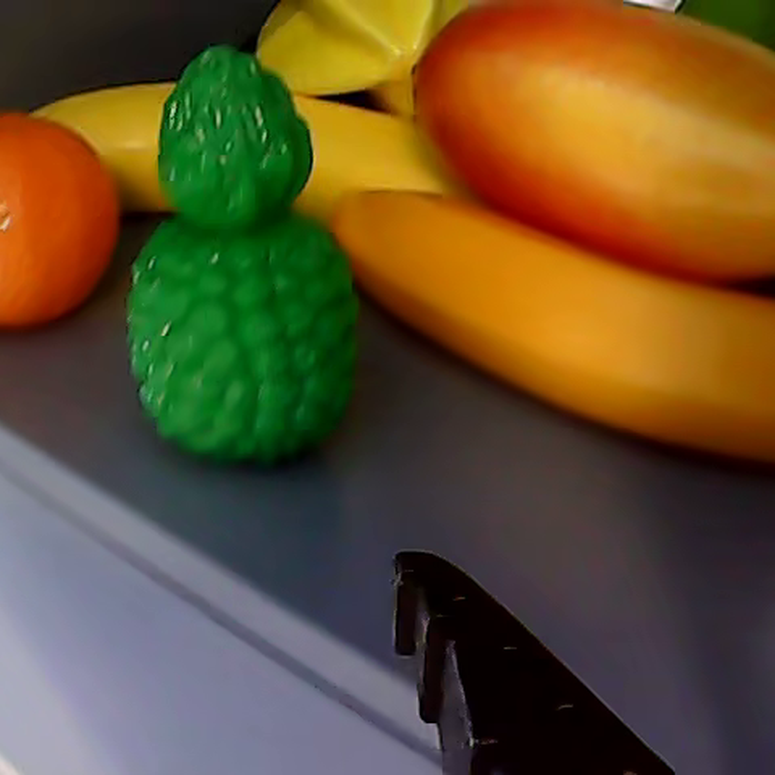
Please work out how wide the green pineapple is. Round it. approx. 3cm
How far does the green pineapple extend at its longest? Round it. approx. 7cm
Estimate the distance from the camera to the green pineapple. Round it. approx. 17cm
